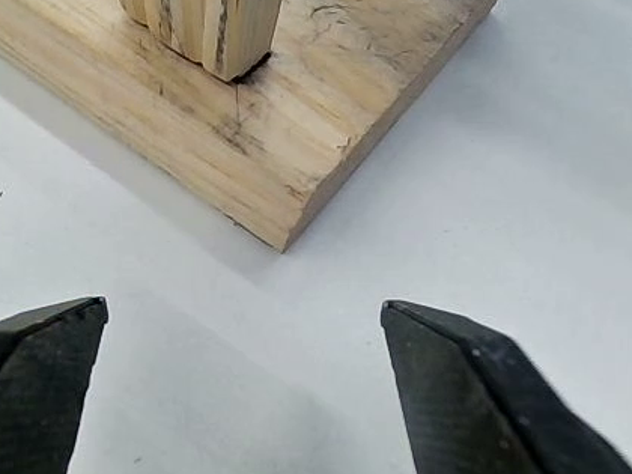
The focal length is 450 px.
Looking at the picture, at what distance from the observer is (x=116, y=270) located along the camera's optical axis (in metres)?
0.111

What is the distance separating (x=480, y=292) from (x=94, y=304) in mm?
102

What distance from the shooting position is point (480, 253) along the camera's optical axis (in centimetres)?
14.0

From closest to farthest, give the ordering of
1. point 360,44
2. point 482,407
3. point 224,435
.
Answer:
point 482,407 < point 224,435 < point 360,44

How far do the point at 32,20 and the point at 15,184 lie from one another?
0.042 m

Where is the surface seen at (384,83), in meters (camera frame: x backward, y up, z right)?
(-0.129, 0.040, 0.017)

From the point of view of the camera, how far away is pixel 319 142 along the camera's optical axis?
0.373ft

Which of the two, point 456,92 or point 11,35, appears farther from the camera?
point 456,92

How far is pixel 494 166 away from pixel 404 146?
0.030m

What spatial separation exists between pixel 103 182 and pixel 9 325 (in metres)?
0.066

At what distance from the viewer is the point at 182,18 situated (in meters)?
0.108

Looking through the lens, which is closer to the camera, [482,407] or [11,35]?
[482,407]

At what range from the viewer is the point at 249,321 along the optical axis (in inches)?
4.49

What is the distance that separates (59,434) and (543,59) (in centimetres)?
20.4

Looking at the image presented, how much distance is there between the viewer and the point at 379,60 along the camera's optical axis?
0.134m

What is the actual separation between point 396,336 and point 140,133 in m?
0.086

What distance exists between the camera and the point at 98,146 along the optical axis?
12.9 cm

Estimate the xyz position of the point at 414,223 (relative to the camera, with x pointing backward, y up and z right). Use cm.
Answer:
(-14.1, 0.4, 2.9)

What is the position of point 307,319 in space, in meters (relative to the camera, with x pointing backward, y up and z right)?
(-0.118, -0.022, -0.002)

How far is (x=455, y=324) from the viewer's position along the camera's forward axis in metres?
0.078

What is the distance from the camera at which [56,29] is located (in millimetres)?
114

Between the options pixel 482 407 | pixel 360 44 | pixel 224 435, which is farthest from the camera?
pixel 360 44
